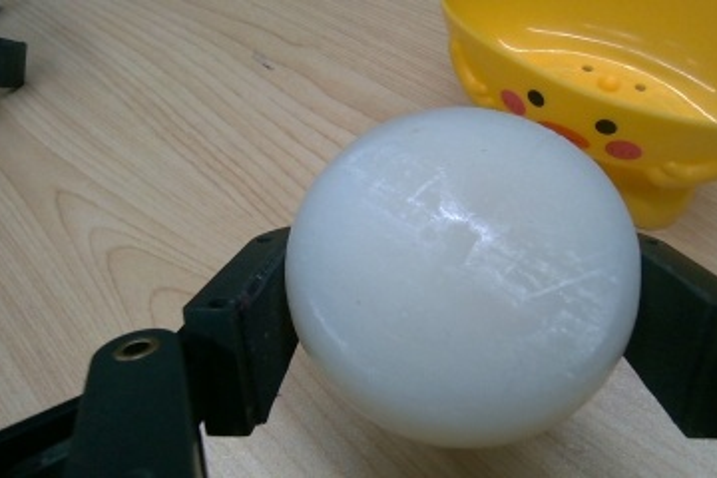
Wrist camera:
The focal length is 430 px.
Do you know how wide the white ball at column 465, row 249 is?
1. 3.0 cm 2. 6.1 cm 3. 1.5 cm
2.
